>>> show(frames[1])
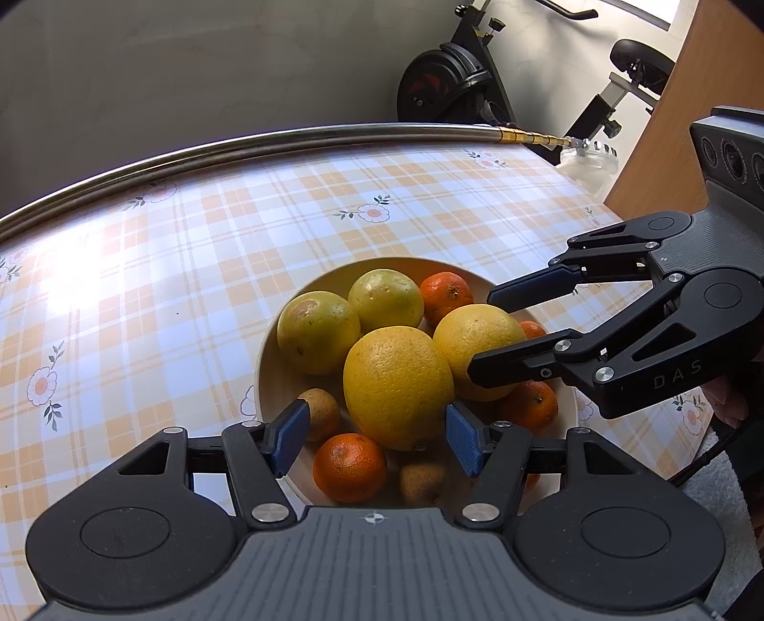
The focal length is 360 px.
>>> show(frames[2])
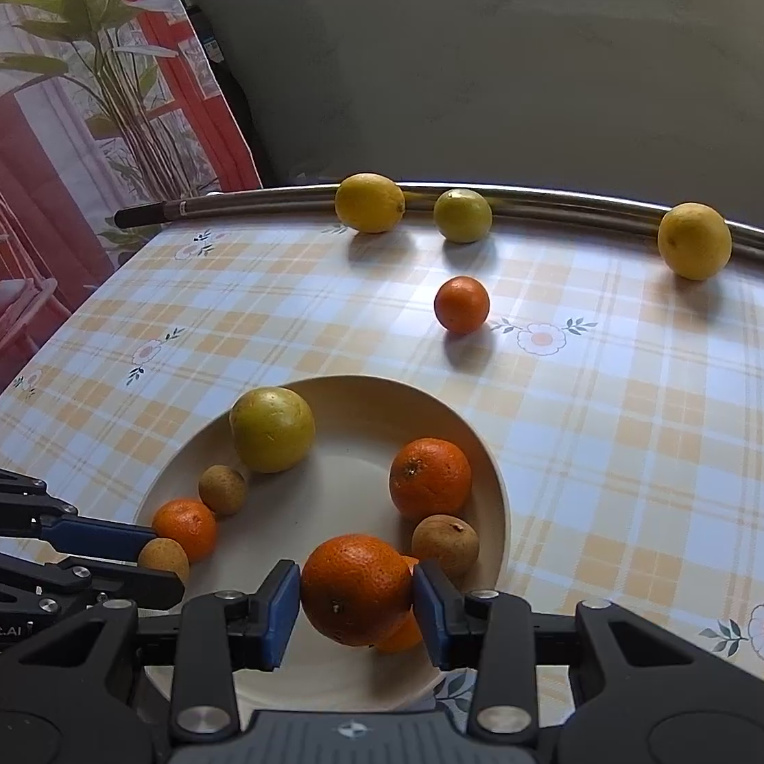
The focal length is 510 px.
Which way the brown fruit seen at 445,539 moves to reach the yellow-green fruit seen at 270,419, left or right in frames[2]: left.
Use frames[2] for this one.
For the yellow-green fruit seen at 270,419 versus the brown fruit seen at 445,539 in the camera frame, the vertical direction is up.
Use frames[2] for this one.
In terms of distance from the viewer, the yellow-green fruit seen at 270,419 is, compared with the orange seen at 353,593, farther.
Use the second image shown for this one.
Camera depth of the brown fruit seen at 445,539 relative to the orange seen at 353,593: farther.
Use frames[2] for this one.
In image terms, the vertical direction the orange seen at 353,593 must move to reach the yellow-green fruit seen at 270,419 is up.
